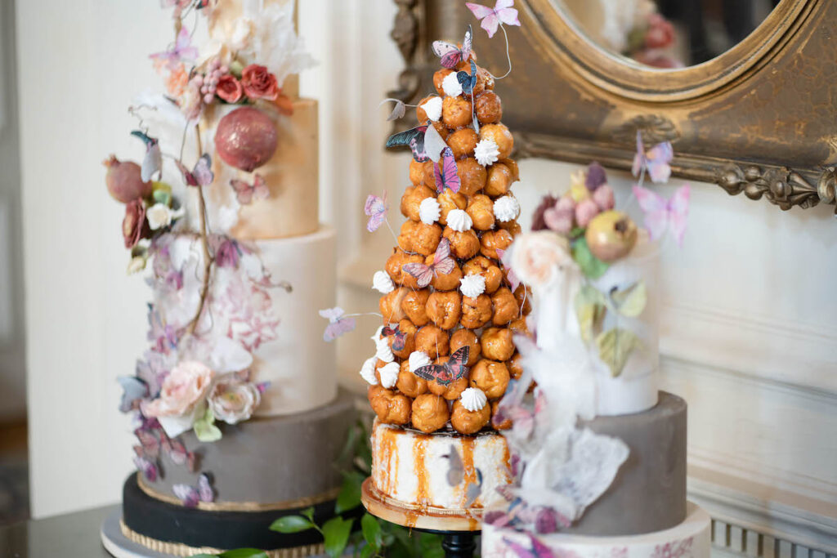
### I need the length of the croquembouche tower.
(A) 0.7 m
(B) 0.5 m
B

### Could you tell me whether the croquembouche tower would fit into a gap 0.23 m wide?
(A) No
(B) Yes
B

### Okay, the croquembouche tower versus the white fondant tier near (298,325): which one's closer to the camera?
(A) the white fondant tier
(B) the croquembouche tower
B

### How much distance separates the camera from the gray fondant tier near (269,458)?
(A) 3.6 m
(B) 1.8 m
B

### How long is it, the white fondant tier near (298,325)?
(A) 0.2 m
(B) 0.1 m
A

